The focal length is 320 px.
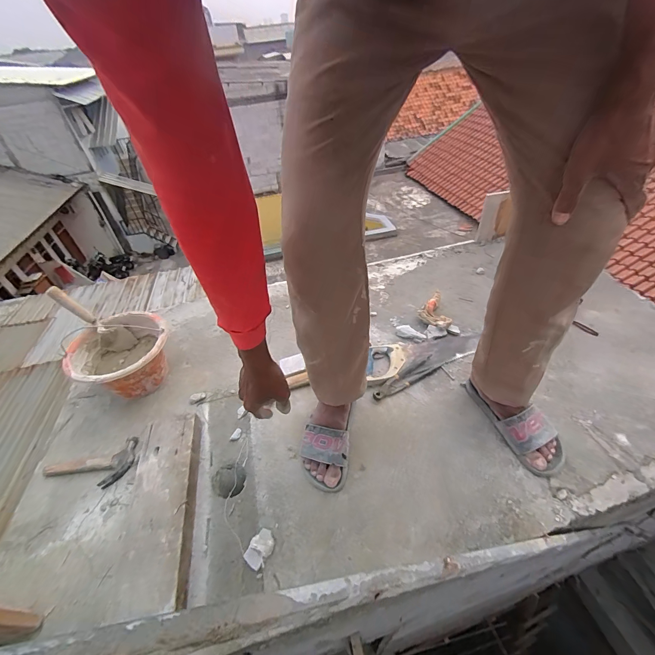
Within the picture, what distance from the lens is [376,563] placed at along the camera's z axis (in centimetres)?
60.9

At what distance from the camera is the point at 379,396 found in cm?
85.1

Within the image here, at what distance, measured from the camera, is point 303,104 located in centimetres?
40.8

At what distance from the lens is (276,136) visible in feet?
2.461

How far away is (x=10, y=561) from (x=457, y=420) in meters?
1.024

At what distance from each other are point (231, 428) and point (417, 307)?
2.336 feet

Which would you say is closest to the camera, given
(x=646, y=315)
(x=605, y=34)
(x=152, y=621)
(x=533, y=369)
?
(x=152, y=621)

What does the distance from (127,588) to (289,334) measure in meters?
0.700

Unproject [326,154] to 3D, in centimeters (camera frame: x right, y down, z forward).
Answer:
(-0.1, -23.2, 42.9)

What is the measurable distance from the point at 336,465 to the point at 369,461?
0.094 metres

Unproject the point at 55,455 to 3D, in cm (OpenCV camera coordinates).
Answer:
(-69.6, 32.8, 82.0)

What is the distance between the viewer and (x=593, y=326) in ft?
3.227

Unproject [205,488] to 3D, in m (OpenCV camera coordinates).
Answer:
(-0.282, 0.374, 0.742)

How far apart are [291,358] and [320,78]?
2.333 ft

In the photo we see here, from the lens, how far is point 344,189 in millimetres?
462

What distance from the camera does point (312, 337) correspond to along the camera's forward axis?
24.10 inches

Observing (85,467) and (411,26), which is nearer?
(411,26)

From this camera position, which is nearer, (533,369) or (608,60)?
(608,60)

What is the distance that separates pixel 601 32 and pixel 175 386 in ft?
3.554

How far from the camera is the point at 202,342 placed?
3.588 feet

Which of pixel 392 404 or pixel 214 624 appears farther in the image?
pixel 392 404

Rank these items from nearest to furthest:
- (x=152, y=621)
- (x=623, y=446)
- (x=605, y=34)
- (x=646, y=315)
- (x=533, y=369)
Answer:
(x=152, y=621), (x=605, y=34), (x=533, y=369), (x=623, y=446), (x=646, y=315)

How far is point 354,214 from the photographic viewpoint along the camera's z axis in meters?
0.498
